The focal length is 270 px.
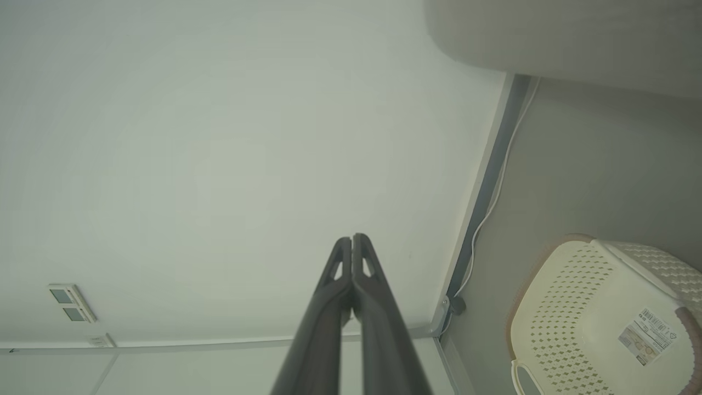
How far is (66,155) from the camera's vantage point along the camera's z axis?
0.624 metres

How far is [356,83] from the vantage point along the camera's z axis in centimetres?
64.8

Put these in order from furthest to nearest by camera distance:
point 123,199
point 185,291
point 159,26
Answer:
point 185,291 > point 123,199 > point 159,26

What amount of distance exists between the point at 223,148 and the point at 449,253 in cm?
76.9

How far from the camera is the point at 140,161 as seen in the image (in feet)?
2.158

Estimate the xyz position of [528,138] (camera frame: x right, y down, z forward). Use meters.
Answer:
(0.458, -0.202, 0.669)

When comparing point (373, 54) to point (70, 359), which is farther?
point (70, 359)

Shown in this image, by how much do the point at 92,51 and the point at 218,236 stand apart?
500mm

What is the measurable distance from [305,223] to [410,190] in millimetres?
329

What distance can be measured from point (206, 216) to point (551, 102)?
91.1 centimetres

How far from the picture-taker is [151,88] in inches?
23.11

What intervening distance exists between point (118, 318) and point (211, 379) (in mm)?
376

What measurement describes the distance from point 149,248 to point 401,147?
0.776 metres

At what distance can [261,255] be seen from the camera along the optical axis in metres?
0.835

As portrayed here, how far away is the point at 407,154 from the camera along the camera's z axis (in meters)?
0.748

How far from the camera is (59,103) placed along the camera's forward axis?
568 millimetres

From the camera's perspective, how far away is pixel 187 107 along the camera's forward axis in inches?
24.32

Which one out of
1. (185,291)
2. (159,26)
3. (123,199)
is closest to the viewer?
(159,26)

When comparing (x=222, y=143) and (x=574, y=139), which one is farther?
(x=222, y=143)

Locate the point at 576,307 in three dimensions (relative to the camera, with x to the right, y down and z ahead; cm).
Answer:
(42.8, 16.8, 48.6)

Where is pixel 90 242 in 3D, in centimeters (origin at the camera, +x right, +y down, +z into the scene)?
(-72.9, 7.1, 74.3)

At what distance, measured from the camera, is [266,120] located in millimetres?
659
